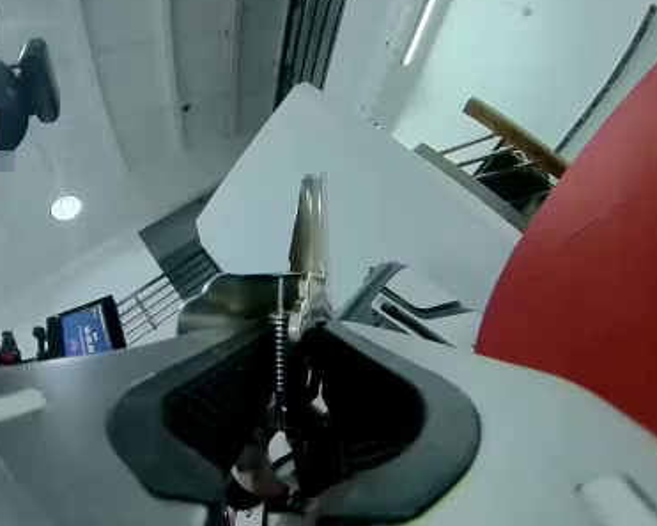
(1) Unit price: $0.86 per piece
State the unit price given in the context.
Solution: The unit price is $0.86 per piece.
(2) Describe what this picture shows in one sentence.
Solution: A tilted wide-angle view past a dark gripper with a metal spring shows a white-walled room with a large red surface on the right, a small lit screen on the left and ceiling lights.
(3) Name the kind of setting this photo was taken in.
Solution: Indoor room with white walls
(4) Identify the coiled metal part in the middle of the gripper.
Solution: A spring
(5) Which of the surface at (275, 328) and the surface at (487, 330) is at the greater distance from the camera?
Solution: surface at (487, 330)
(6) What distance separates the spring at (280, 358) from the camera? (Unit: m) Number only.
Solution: 0.11
